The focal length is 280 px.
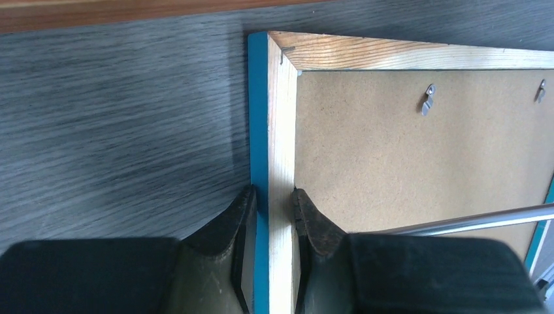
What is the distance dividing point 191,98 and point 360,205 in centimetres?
12.7

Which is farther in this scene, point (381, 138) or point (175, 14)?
point (381, 138)

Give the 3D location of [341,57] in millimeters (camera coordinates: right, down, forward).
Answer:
(32, -50, 139)

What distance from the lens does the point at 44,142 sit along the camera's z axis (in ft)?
0.333

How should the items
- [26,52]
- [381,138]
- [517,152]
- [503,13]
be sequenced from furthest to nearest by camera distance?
[517,152]
[503,13]
[381,138]
[26,52]

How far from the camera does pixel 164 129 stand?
0.397ft

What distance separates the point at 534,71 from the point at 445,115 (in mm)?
126

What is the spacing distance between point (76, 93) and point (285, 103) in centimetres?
8.2

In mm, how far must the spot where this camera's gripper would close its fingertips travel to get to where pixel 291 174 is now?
16

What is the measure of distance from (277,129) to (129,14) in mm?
74

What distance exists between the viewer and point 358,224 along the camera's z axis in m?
0.191

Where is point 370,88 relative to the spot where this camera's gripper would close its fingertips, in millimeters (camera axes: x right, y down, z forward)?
(57, -59, 15)

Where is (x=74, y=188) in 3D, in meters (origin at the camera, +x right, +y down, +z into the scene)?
(-0.080, 0.012, 0.110)

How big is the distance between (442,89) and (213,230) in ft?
0.620

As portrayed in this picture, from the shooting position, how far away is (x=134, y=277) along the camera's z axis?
0.034 metres

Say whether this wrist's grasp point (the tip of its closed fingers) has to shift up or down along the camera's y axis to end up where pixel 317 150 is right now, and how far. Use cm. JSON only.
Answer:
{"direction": "up", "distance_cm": 2.3}

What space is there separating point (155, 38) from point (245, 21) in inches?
1.55

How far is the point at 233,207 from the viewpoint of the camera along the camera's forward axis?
0.110 metres

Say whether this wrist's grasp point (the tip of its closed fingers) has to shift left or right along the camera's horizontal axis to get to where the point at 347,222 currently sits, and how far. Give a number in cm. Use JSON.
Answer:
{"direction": "right", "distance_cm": 4.9}

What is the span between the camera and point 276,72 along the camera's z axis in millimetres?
125

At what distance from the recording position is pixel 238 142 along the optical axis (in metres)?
0.140

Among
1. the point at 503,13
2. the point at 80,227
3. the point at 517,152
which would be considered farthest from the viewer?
the point at 517,152

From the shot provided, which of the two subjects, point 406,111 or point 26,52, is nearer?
point 26,52

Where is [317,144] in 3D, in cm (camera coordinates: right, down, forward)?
(2.3, -0.8, 15.7)

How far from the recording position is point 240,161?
0.143 meters

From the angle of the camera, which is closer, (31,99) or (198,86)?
(31,99)

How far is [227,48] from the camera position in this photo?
0.125 m
